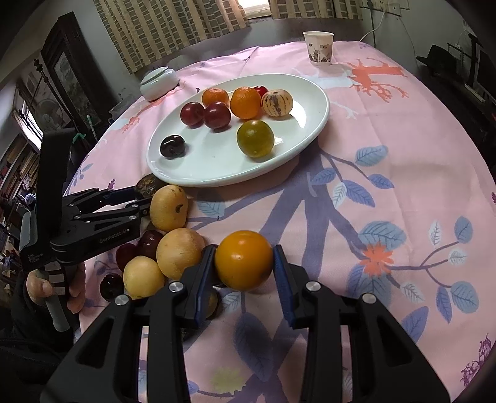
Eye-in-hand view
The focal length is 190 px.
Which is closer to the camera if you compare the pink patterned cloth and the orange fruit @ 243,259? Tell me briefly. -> That's the orange fruit.
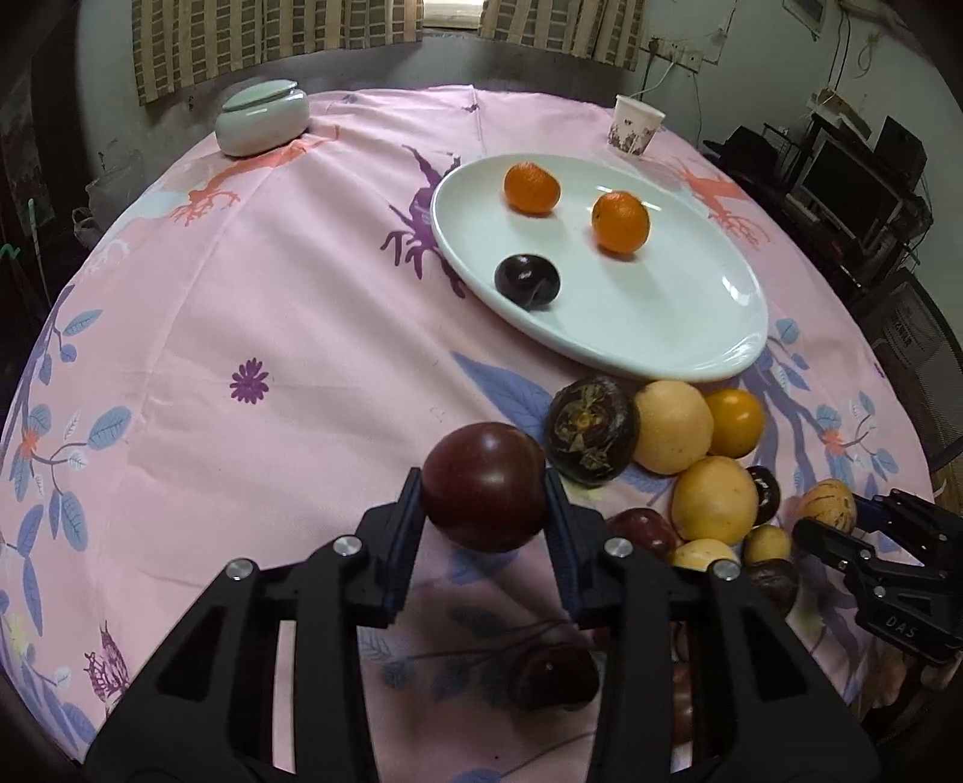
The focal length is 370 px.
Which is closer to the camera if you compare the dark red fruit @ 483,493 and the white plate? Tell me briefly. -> That's the dark red fruit.
